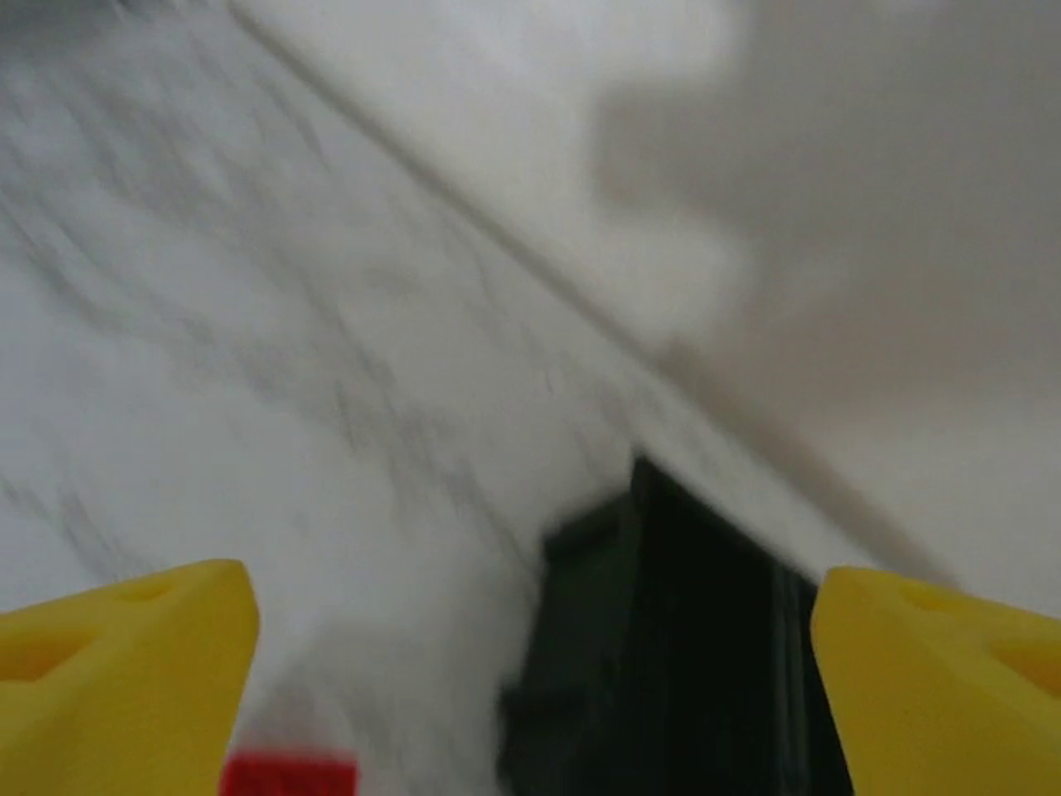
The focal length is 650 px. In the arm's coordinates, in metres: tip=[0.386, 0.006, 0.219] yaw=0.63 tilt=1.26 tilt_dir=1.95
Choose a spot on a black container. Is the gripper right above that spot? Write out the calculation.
Black container: pixel (680, 664)
Going straight down, the gripper lands at: (176, 759)
Error right in the image ≈ 0.261 m
Error up in the image ≈ 0.076 m
Image right, in the arm's axes = (cos(yaw), sin(yaw)) = (cos(0.63), sin(0.63)) = (0.808, 0.589)
Image up, in the arm's axes = (-sin(yaw), cos(yaw)) = (-0.589, 0.808)
Move = error right × image right + error up × image up = 0.261 × (0.808, 0.589) + 0.076 × (-0.589, 0.808) = (0.166, 0.215) m
New position = tip + move = (0.386, 0.006) + (0.166, 0.215) = (0.552, 0.221) m
Length of the move = √(0.166² + 0.215²) = 0.272 m
Lined up (within 0.02 m)? 0.272 ≥ 0.02, so no
